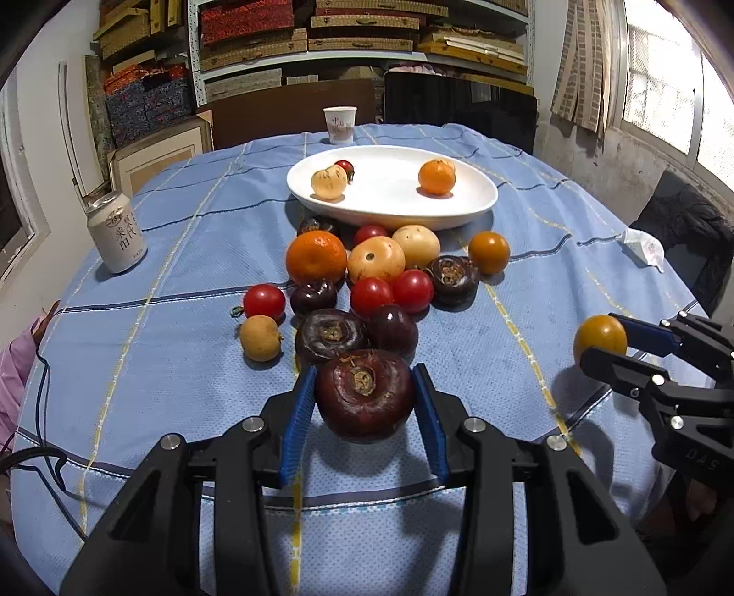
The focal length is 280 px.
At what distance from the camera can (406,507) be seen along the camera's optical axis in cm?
10.7

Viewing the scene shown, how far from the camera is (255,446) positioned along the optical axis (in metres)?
0.069

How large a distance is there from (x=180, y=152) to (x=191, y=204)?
1.078 meters

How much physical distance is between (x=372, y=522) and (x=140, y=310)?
255 mm

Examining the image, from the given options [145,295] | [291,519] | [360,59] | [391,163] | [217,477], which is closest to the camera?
[217,477]

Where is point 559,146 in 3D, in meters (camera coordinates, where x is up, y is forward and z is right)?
(0.958, 1.223, 1.214)

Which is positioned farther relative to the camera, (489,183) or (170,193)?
(170,193)

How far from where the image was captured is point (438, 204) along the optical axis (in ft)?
1.024

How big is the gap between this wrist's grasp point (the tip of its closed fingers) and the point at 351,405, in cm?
3.0

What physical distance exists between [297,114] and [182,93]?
664 mm

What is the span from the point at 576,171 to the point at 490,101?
0.649m

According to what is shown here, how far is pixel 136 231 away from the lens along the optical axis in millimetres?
248

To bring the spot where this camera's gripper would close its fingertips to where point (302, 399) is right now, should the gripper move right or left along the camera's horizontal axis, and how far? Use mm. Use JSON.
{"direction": "left", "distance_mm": 21}

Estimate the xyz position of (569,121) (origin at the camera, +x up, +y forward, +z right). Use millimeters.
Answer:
(1060, 1054, 1215)

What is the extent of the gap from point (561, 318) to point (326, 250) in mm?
197

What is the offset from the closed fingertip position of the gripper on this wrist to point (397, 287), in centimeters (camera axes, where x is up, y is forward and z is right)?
(4.5, 5.9, 2.4)

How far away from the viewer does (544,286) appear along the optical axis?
21.9cm

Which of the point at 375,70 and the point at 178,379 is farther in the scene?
the point at 375,70

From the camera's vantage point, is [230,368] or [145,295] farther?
[145,295]

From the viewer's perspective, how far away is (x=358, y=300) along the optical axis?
18.1cm

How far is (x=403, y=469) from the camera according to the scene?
122 mm

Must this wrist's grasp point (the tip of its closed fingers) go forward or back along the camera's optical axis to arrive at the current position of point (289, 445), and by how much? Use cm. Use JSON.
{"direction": "back", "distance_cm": 5.8}

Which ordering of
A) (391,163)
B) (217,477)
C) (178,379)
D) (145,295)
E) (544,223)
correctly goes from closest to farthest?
(217,477), (178,379), (145,295), (544,223), (391,163)

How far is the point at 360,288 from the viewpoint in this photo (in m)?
0.183

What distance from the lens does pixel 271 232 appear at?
11.13 inches

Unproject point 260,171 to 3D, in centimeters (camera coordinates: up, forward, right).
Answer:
(22.8, 43.2, -17.8)

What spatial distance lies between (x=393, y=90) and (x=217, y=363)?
1.424 meters
